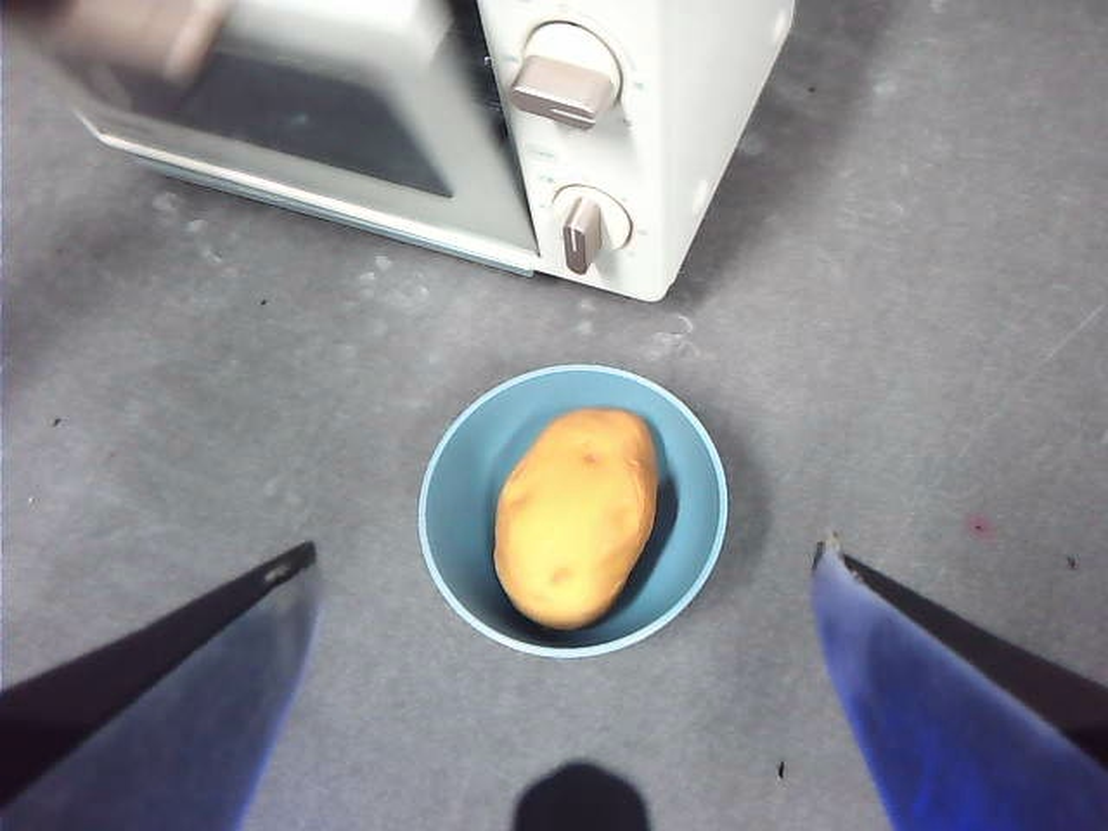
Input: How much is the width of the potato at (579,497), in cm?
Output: 6.2
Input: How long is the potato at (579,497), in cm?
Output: 9.2
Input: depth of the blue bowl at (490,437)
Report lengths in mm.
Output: 344
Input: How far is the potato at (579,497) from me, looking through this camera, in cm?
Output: 30.3
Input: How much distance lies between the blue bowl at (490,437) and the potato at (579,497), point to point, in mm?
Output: 60
